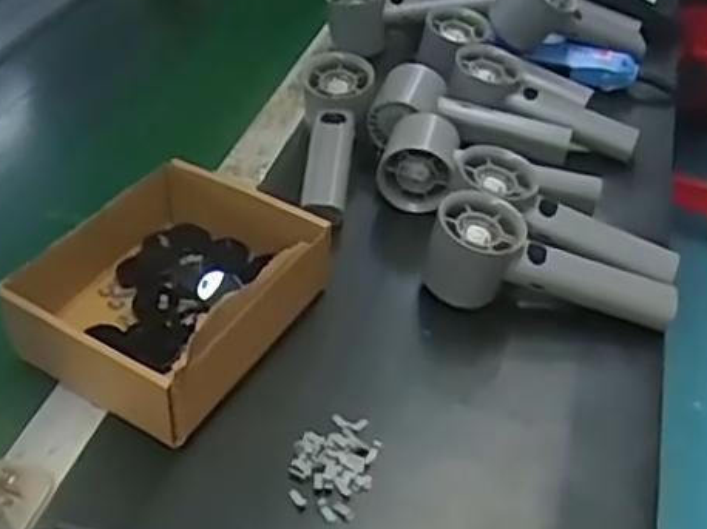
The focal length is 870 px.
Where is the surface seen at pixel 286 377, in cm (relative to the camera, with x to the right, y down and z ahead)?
(-4.0, 6.7, 52.1)

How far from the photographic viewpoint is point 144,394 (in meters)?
0.477

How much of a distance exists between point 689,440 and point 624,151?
113.2 cm

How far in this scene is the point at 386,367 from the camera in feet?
1.772

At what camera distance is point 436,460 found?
0.497 m

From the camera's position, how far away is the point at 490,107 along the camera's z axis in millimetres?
698

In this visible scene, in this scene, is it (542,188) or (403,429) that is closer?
(403,429)

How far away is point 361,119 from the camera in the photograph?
694 millimetres

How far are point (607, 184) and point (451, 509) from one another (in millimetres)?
313

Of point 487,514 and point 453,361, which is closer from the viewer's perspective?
point 487,514

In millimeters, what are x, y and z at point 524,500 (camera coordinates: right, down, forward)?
(91, 126, 481)

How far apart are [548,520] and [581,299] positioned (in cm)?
15.3

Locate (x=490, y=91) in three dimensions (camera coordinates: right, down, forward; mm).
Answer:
(109, -139, 701)

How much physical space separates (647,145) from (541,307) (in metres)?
0.245

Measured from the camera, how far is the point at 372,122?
69.4 centimetres

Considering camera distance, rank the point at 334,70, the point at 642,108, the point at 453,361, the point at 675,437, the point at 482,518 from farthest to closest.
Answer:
the point at 675,437, the point at 642,108, the point at 334,70, the point at 453,361, the point at 482,518

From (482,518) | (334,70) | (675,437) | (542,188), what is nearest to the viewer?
(482,518)

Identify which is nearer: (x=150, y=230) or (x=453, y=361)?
(x=453, y=361)

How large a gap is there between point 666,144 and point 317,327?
1.273 ft

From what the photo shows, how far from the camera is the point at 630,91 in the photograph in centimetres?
79.0

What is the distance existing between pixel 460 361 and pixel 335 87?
27.0cm

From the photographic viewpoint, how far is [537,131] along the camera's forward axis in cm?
69.6

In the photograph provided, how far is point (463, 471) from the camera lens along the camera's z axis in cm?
49.2
